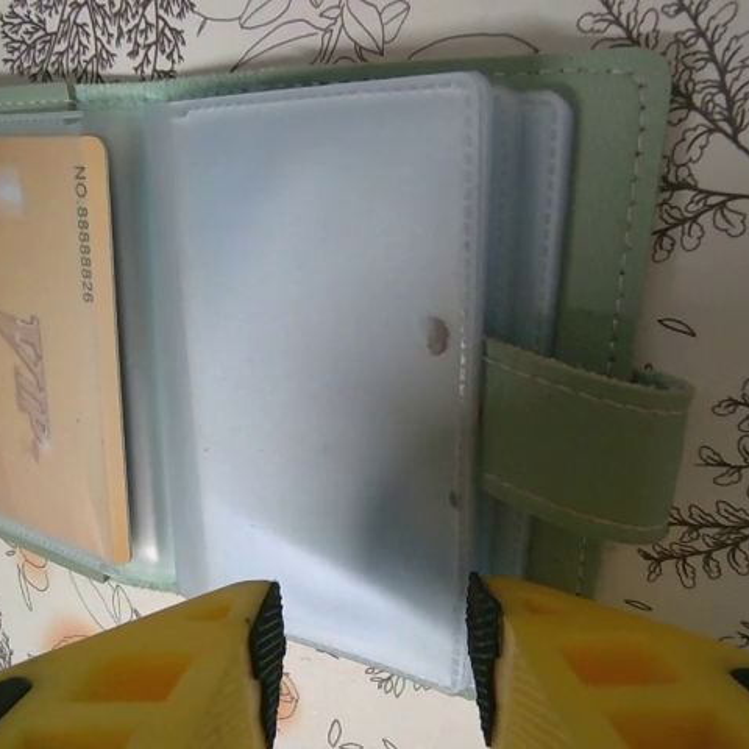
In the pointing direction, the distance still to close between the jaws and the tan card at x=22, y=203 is 5 cm.
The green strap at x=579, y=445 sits 4 cm from the gripper's fingertips.
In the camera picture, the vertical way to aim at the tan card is up.
